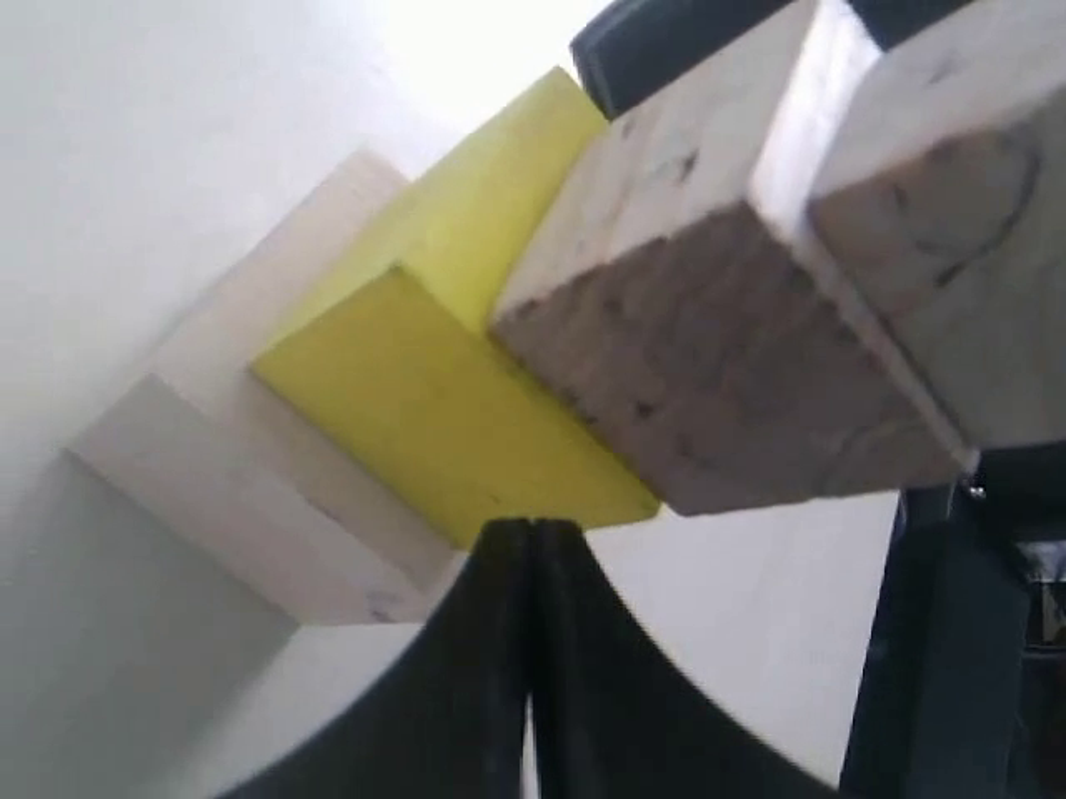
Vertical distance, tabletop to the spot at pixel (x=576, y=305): 15.3cm
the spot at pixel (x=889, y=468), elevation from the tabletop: 17.7cm
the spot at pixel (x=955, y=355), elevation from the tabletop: 19.1cm
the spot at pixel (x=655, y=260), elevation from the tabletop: 16.9cm
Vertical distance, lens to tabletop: 23.2cm
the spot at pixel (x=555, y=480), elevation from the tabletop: 12.4cm
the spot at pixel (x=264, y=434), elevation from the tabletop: 7.7cm
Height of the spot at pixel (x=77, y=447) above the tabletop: 0.0cm
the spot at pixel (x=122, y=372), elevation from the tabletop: 0.0cm
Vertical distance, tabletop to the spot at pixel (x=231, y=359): 7.6cm
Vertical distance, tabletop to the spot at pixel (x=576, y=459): 13.3cm
